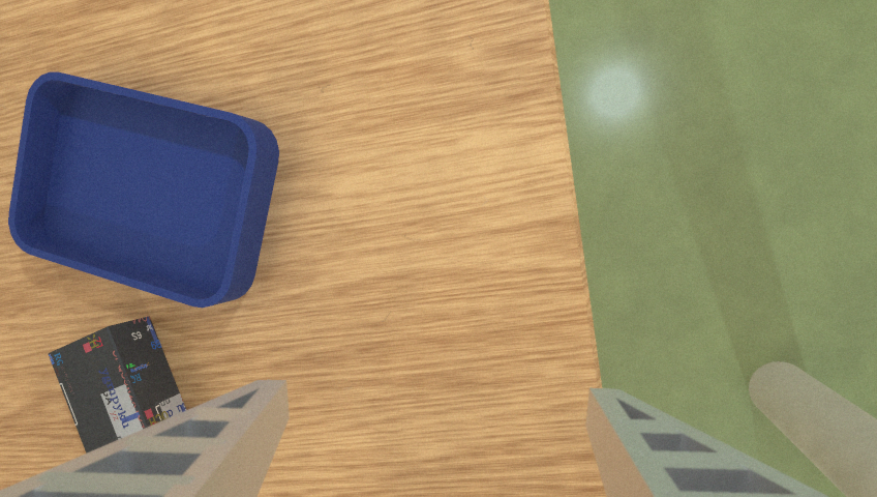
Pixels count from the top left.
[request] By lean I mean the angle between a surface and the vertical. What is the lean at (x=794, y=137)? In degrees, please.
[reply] 90
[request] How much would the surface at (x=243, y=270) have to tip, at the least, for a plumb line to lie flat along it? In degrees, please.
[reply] 0
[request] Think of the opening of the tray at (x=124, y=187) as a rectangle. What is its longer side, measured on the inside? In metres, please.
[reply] 0.110
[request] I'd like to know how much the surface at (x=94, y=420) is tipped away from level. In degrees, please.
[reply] 0
